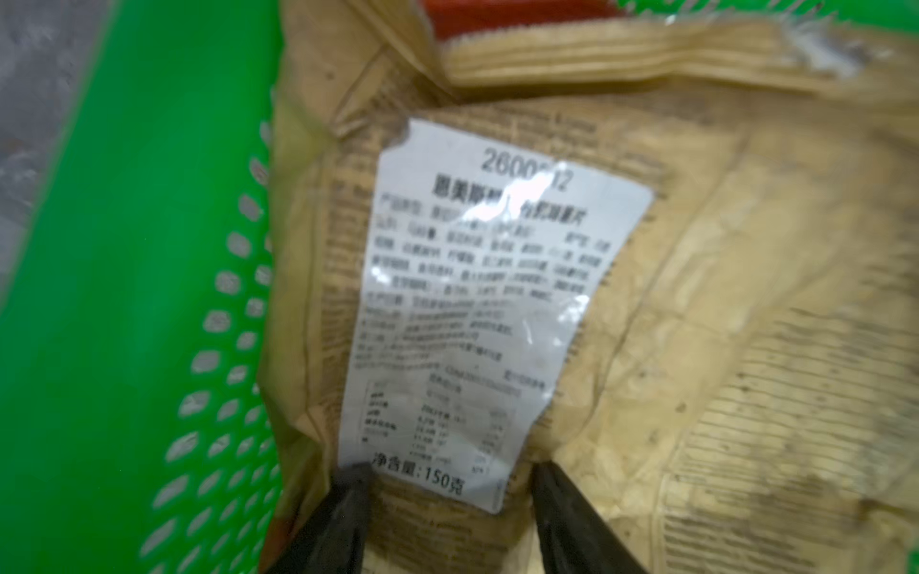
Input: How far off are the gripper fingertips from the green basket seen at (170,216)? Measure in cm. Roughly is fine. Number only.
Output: 9
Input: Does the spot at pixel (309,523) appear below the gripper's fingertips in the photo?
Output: yes
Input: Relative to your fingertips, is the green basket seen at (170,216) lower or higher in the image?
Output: higher
